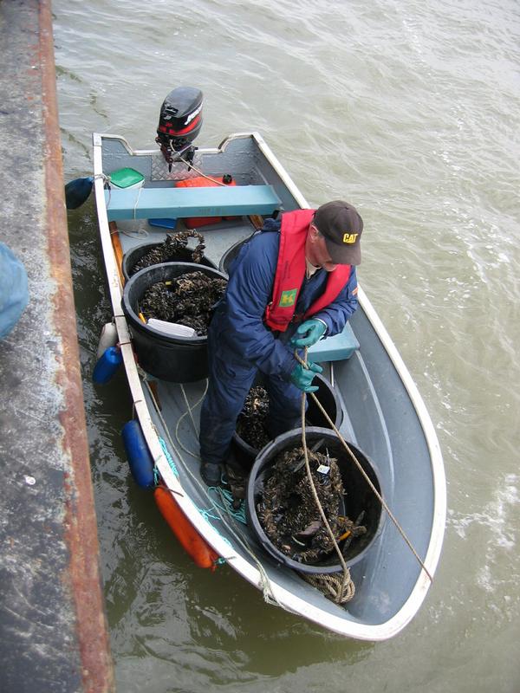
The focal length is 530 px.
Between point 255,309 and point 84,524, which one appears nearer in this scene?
point 84,524

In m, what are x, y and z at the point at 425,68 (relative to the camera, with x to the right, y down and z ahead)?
(3.36, -5.64, 10.77)

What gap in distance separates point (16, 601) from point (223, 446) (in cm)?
180

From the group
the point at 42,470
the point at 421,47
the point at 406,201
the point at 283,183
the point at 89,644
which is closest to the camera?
the point at 89,644

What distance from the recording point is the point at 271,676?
10.9 feet

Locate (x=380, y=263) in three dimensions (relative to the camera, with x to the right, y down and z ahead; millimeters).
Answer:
(1490, -1020, 6555)

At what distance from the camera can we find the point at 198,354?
12.3 feet

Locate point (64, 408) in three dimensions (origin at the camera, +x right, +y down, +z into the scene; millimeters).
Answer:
(-942, 299, 2562)

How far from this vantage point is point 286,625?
3.47 meters

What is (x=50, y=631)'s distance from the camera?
6.24ft

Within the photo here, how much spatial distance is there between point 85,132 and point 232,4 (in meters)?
5.67

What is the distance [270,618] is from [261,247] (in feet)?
7.85

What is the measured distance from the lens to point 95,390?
4574mm

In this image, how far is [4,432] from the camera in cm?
242

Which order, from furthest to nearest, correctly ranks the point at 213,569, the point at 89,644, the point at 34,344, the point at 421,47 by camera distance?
1. the point at 421,47
2. the point at 213,569
3. the point at 34,344
4. the point at 89,644

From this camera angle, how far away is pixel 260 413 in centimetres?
396

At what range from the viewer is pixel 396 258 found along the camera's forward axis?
666cm

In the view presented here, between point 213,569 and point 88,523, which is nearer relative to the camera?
point 88,523

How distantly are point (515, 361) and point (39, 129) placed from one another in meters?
5.10

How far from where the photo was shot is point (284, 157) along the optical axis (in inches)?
313

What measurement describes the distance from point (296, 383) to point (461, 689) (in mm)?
2300

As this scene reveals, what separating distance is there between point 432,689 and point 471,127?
895cm

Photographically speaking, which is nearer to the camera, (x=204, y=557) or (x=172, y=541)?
(x=204, y=557)
